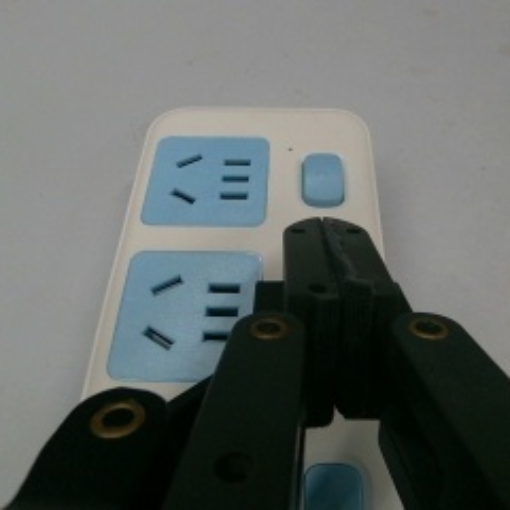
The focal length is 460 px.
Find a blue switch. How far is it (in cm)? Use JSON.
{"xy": [321, 179], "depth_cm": 12.9}
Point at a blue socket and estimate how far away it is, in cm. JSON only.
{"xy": [185, 313], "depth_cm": 11.0}
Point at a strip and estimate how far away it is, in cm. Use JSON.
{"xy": [253, 128], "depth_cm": 14.3}
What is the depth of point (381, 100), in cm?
18.9
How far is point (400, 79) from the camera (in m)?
0.197
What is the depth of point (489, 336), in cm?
13.5
